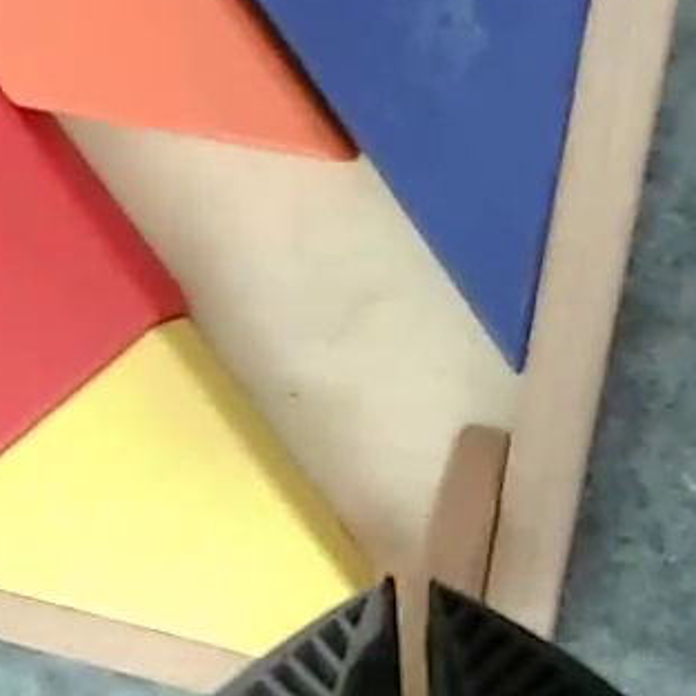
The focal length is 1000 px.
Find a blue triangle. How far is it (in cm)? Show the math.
Location: (445, 105)
Endpoints: (371, 159), (588, 8)
Span in pixels = √((588 − 371)² + (159 − 8)²) = 264 px
True span ≈ 3.2 cm
Depth = focal length × true span ÷ span in pixels = 1000 × 3.2 ÷ 264 = 12.1 cm
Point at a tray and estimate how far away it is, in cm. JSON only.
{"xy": [623, 241], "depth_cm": 12.7}
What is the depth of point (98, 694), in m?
0.177
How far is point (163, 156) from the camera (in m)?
0.141
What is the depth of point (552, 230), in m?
0.128
